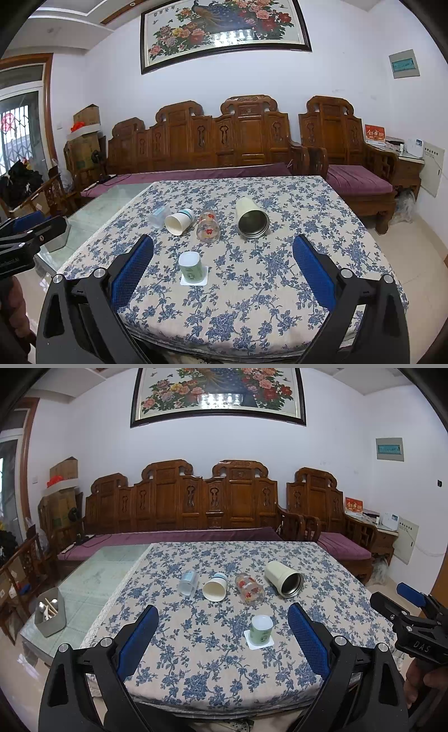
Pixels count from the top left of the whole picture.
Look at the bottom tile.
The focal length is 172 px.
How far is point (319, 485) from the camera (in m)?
1.476
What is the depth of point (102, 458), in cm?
134.3
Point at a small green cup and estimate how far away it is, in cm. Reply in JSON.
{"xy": [261, 629], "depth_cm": 34.1}
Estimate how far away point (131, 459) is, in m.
1.390
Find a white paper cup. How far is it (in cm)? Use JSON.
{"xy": [214, 587], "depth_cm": 50.3}
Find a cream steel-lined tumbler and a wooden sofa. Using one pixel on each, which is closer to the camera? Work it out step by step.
Cream steel-lined tumbler: at (283, 579), depth ≈ 49.0 cm
Wooden sofa: at (181, 502), depth ≈ 152.6 cm
Comparison: 49.0 < 152.6
Closer: cream steel-lined tumbler
